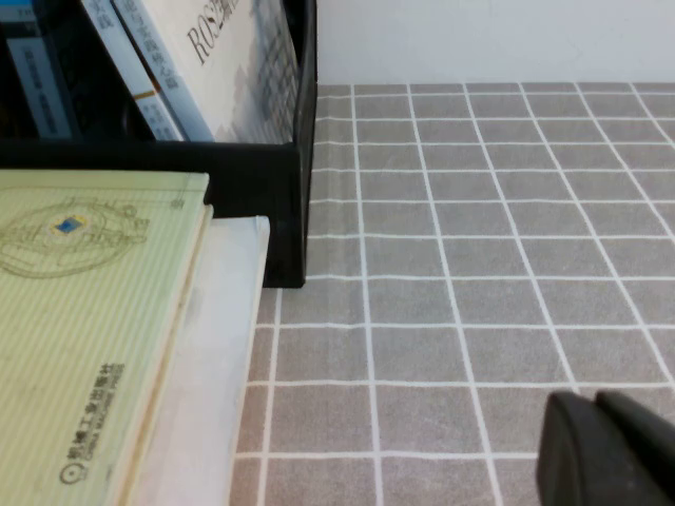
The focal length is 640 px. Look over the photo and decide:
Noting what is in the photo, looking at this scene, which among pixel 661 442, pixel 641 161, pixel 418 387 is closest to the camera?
pixel 661 442

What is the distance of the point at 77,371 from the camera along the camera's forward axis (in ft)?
0.69

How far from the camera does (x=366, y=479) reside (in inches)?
10.77

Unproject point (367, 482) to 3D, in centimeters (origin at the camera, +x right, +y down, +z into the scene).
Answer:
(1.4, 9.2, 27.2)

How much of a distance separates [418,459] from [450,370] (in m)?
0.05

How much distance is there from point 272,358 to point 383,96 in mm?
296

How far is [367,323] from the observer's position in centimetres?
34.1

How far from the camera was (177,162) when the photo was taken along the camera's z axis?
30.4 centimetres

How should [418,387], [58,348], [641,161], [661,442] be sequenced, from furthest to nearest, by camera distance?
[641,161], [418,387], [58,348], [661,442]

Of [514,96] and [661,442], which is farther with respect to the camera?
[514,96]

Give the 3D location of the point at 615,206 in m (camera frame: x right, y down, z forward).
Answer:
(0.186, -0.040, 0.430)

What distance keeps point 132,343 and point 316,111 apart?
335 millimetres

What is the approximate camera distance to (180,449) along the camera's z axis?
0.21 meters

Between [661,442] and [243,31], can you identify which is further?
[243,31]

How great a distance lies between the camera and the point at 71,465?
18.7 centimetres

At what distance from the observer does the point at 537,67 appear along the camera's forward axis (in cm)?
55.3

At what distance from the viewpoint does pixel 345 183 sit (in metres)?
0.44

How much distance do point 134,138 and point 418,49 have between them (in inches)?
12.02

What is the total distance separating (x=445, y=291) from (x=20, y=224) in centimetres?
21.7

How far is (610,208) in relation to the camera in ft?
1.40

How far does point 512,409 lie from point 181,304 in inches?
6.36

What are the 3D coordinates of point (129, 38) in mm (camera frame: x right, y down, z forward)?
(-85, -94, 264)

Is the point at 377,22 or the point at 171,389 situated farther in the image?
the point at 377,22
